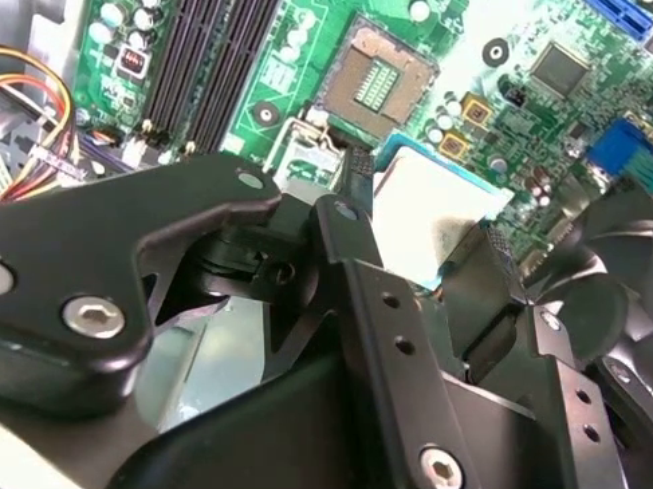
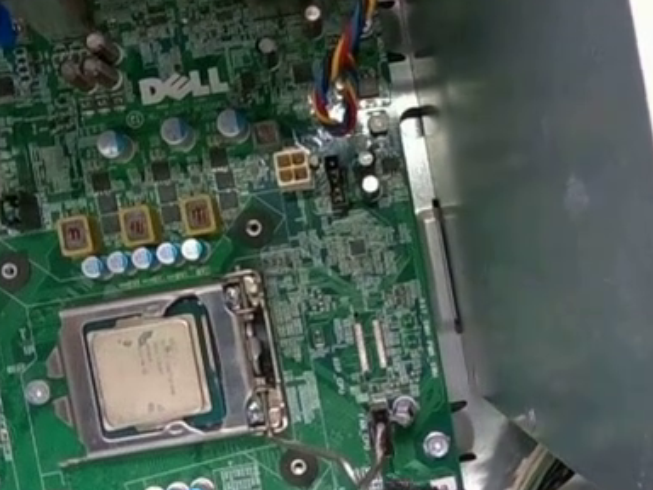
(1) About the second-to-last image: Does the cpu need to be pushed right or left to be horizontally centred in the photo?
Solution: Left.
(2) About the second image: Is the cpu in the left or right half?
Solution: Left.
